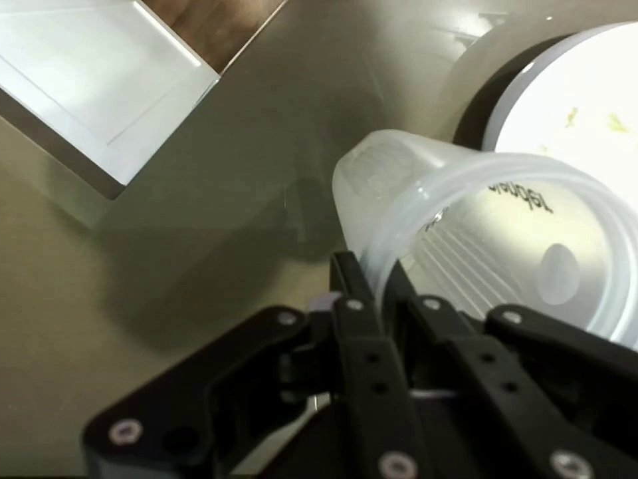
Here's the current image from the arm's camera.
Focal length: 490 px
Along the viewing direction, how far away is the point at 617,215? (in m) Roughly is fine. 0.17 m
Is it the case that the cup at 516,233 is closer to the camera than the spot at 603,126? yes
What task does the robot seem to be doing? It seems to be holding a clear plastic cup tilted near a round white container, perhaps to pour into it.
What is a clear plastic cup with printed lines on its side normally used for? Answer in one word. Measuring
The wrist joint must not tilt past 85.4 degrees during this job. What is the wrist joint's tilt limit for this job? 85.4 degrees
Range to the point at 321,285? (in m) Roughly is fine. 0.45 m
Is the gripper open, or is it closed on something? The gripper is closed on the rim of a clear plastic cup.
